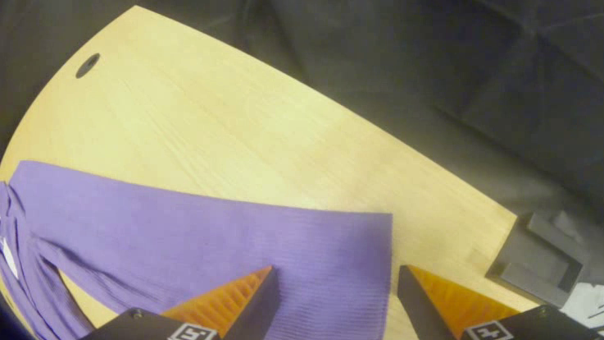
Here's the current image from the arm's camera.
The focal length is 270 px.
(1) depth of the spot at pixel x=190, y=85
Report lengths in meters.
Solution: 0.199
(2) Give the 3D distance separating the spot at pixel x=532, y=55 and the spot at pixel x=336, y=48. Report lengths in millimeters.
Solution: 370
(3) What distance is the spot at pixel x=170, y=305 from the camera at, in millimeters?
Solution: 134
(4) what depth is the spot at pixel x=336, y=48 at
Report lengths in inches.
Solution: 18.7
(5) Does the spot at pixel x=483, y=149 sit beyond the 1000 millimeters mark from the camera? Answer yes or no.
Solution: No.
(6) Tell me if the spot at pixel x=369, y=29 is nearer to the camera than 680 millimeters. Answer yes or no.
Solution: Yes.
